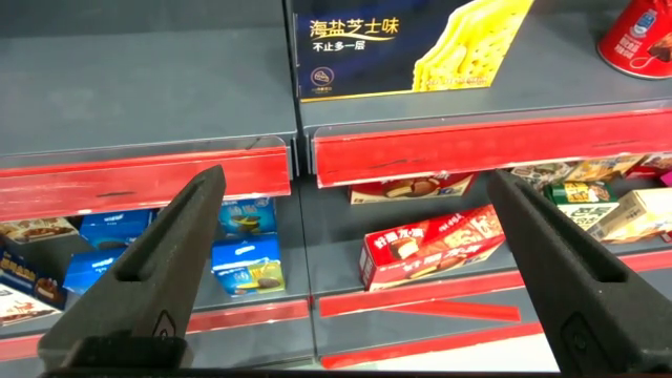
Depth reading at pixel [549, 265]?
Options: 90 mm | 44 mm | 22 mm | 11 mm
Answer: 90 mm
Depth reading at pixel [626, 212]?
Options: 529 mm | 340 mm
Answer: 529 mm
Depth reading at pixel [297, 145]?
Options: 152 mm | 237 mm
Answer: 237 mm
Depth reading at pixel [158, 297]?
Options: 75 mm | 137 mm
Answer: 75 mm
